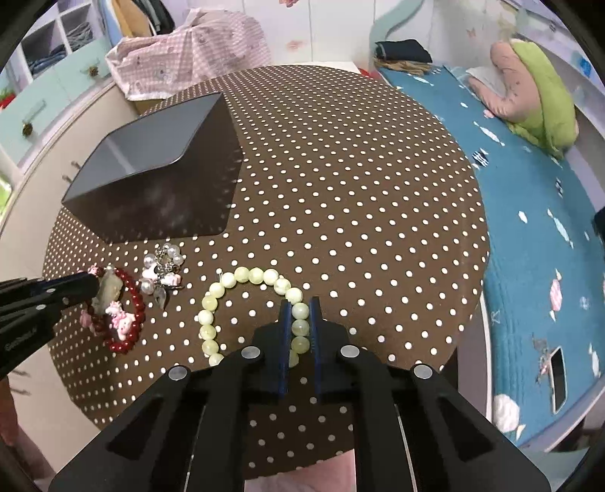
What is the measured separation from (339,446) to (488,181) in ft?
2.558

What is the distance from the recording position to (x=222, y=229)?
0.527ft

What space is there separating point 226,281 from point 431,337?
0.417 ft

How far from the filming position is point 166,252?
152 millimetres

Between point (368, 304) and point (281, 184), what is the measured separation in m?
0.111

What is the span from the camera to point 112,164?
119mm

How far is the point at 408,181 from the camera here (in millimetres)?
169

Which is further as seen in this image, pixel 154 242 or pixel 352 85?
pixel 352 85

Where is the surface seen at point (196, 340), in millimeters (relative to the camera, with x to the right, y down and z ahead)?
(-62, 54, 127)

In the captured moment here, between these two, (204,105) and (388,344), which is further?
(204,105)

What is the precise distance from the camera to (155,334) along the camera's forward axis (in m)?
0.130

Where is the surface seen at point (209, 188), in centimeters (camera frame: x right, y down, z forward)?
(-5.6, -4.0, 13.6)

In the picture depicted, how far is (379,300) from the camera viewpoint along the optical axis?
0.418ft

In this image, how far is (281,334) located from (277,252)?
7.0 centimetres

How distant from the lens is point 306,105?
9.52 inches

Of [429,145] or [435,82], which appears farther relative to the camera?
[435,82]

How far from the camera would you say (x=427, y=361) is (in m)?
0.106

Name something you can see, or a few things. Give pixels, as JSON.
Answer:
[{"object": "pale green bead bracelet", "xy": [242, 302]}]
